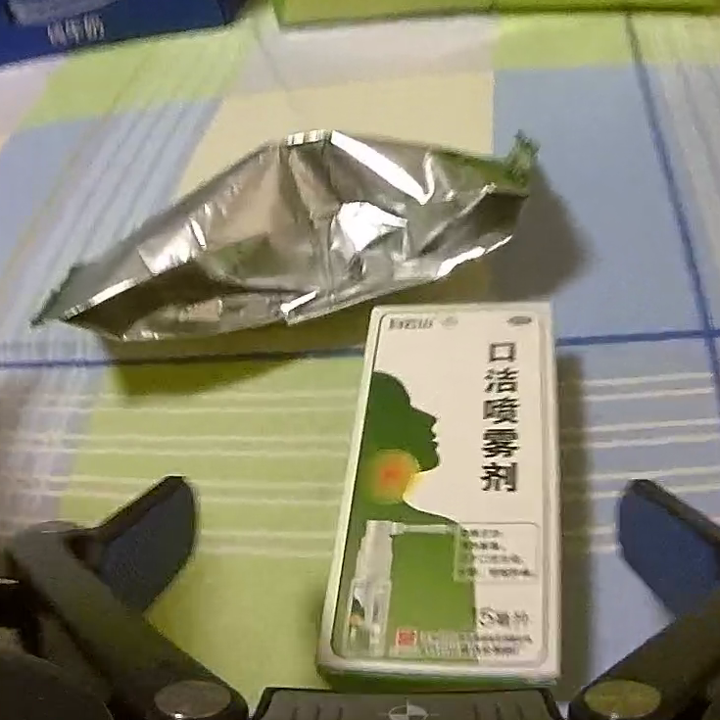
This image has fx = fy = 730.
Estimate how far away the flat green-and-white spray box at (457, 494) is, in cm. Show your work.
Real size: about 5.4 cm
Opposite edges: (346, 494), (558, 494)
Size in pixels = 558 - 346 = 212 px
Distance from the camera = focal length * real size / size in pixels = 730 * 5.4 / 212 = 18.6 cm
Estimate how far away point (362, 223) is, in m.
0.252
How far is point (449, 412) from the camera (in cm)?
19.9
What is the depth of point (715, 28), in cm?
36.5
